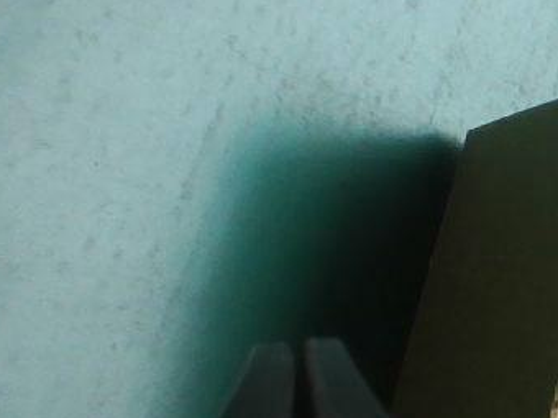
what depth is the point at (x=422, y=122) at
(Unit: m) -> approximately 0.327 metres
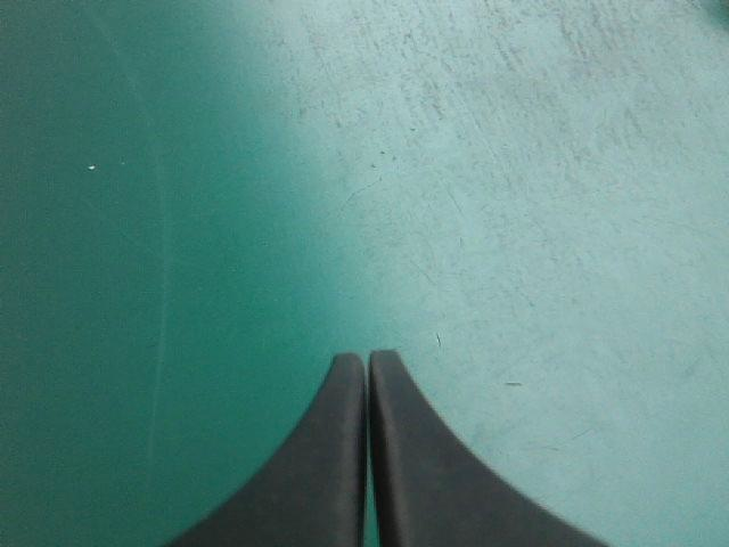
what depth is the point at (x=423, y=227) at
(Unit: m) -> approximately 0.393 metres
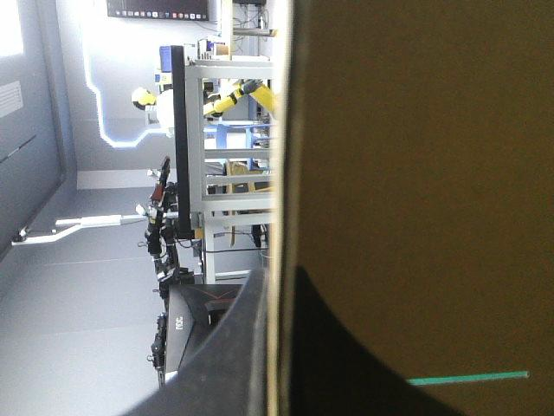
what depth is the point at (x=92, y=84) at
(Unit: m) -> approximately 5.372 metres
